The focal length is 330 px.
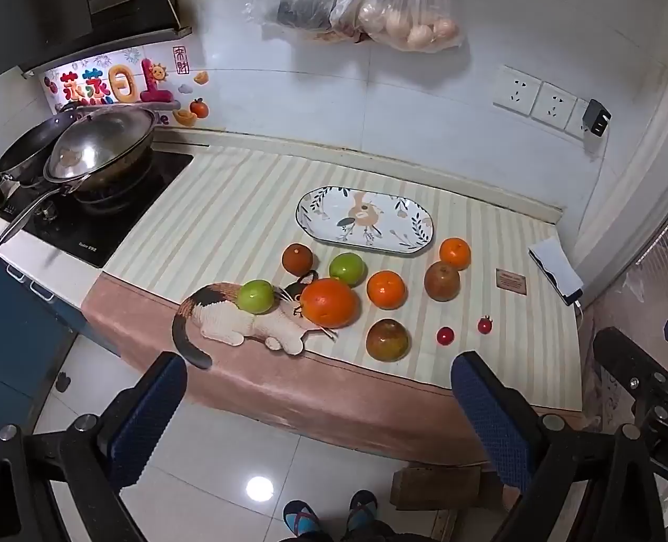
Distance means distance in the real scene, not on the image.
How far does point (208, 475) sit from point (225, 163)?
109.3 centimetres

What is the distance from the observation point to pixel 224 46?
58.3cm

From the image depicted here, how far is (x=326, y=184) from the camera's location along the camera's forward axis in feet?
2.424

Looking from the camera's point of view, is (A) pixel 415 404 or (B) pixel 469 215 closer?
(A) pixel 415 404

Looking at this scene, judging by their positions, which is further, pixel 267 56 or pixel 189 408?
pixel 189 408

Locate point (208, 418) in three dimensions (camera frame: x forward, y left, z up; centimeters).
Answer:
(110.7, 48.4, -58.3)

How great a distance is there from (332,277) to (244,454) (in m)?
0.906

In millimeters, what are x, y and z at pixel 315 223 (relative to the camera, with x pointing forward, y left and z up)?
(648, 36, 96)

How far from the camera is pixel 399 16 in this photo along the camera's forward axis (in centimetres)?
39.8

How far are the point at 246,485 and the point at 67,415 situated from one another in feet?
2.961

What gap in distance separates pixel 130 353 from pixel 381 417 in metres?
0.516

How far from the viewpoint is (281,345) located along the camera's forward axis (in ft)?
1.641

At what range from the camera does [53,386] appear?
3.441 ft

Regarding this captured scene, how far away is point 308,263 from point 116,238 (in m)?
0.452

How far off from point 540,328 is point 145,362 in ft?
2.618

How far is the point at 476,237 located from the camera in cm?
66.6

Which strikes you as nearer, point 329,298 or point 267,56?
point 329,298

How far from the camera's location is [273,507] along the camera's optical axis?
0.937 metres

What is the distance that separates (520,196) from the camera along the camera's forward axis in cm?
70.2

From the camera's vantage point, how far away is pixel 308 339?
51.2cm

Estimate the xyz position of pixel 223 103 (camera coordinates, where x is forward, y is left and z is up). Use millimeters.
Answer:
(717, 281, 431)

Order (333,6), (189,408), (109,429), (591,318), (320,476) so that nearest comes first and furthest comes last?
1. (109,429)
2. (333,6)
3. (591,318)
4. (320,476)
5. (189,408)

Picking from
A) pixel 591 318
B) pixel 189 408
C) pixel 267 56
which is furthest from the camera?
pixel 189 408
